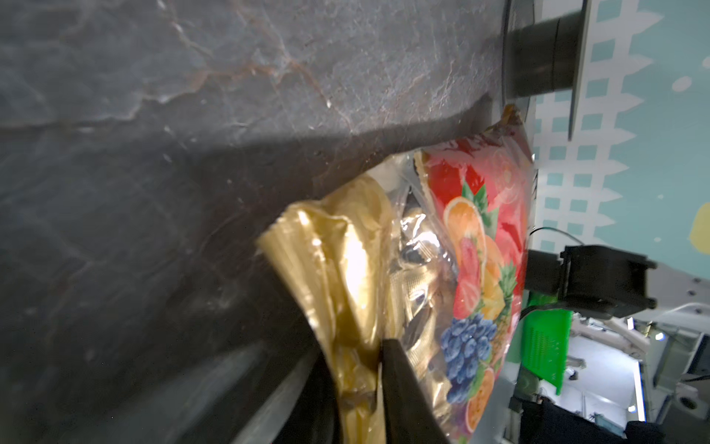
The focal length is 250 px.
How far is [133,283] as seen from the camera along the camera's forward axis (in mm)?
58

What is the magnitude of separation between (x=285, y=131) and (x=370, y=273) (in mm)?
52

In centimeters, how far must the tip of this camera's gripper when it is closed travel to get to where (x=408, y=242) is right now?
4.6

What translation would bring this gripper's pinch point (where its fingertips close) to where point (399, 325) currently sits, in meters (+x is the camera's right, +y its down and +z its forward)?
(0.016, -0.010, 0.004)

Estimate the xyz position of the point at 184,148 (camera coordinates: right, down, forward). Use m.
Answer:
(-0.044, -0.016, 0.063)

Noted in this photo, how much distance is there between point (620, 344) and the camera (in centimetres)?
95.9

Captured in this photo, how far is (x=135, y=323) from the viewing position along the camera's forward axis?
59 millimetres

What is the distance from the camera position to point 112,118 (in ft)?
0.17

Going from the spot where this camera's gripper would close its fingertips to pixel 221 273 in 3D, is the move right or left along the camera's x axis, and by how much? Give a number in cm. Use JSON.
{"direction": "left", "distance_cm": 4.0}

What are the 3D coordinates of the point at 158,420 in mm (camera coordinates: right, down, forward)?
(-53, 50, 65)

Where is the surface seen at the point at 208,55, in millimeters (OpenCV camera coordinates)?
(-39, -39, 64)

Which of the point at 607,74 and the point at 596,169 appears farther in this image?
the point at 596,169

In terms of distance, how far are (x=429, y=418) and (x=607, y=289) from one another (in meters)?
0.40

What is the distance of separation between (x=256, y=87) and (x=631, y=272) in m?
0.46

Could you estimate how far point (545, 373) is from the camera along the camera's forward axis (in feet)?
2.27

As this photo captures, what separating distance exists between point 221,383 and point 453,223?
4.23 inches

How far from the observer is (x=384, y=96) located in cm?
12.0

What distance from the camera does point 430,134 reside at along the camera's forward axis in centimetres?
16.1

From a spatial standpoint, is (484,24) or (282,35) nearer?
(282,35)

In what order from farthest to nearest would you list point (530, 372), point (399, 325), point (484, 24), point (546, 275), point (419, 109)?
point (530, 372) → point (546, 275) → point (484, 24) → point (419, 109) → point (399, 325)

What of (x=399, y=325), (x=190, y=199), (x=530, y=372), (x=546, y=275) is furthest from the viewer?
(x=530, y=372)

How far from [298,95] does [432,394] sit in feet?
0.47

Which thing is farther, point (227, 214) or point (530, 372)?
point (530, 372)

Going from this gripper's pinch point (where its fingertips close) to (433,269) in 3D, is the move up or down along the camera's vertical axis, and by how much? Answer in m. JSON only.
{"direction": "up", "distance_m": 0.028}

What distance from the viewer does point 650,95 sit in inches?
17.61

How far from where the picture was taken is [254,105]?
0.246 ft
